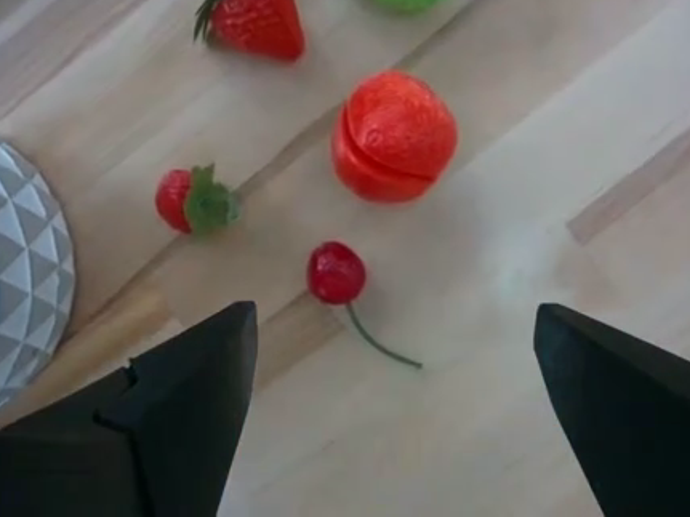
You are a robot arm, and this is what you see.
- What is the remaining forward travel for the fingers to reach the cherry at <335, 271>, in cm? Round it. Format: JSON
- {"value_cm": 8}
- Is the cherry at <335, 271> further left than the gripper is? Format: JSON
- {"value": true}
